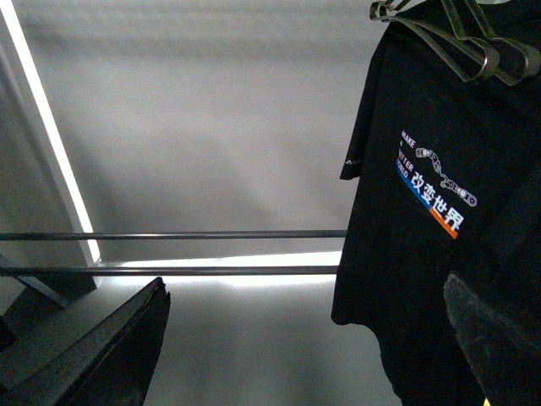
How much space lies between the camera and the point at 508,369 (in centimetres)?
7.2

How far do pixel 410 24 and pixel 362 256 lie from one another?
0.50 metres

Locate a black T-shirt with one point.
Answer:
(422, 254)

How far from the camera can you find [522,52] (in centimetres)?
29.7

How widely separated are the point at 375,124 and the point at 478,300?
62.5 cm

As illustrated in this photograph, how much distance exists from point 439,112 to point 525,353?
1.706ft

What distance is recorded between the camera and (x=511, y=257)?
0.37 m

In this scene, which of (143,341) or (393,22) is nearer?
(143,341)

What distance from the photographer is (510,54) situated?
0.31 metres

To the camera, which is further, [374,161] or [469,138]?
[374,161]

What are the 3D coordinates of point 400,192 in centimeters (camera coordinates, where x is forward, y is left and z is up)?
(65.3, -25.1, 2.9)

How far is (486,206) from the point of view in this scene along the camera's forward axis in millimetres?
429

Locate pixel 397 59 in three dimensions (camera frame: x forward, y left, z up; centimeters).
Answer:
(58.0, -22.0, 25.6)

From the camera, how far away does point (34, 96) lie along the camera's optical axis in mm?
1265

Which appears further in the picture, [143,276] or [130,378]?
[143,276]

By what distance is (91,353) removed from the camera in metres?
0.07

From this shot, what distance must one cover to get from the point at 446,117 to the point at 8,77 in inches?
55.98

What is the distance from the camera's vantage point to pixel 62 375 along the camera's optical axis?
0.206 ft
